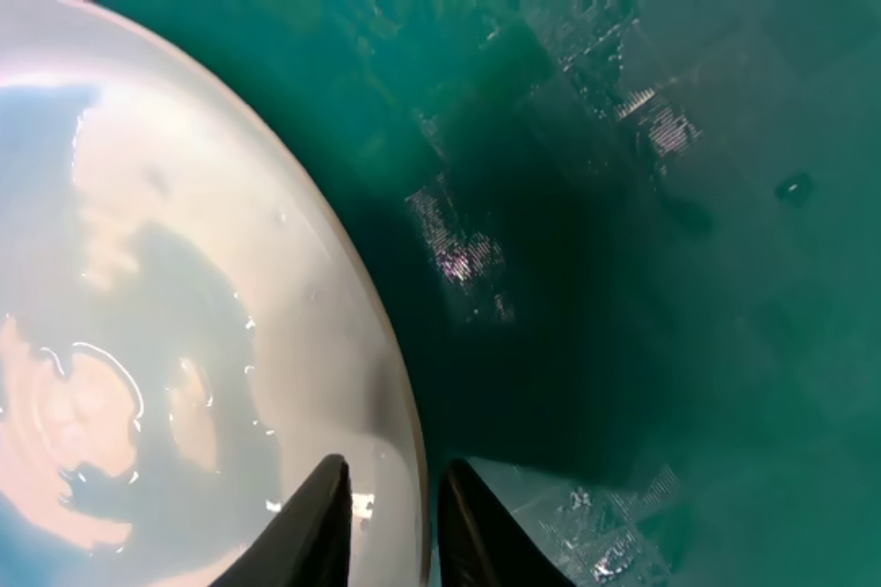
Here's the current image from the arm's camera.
- If this image were split down the middle into two tiles, which tile would lack the part of the plate @ [88, 294], right or left?
- right
- Suppose two grippers wait at opposite side edges of the image. Which one, right or left, has the longer reach to the plate @ [88, 294]?
- right
